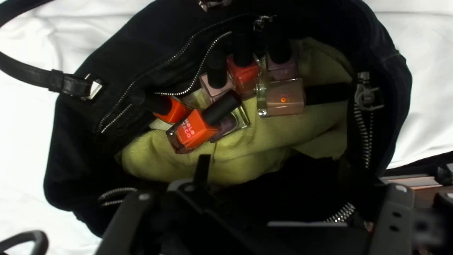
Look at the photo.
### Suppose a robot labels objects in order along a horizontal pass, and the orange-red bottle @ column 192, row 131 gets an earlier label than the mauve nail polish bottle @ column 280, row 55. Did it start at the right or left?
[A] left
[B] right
[A]

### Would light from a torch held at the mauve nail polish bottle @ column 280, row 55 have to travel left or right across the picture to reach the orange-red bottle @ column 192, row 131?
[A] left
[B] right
[A]

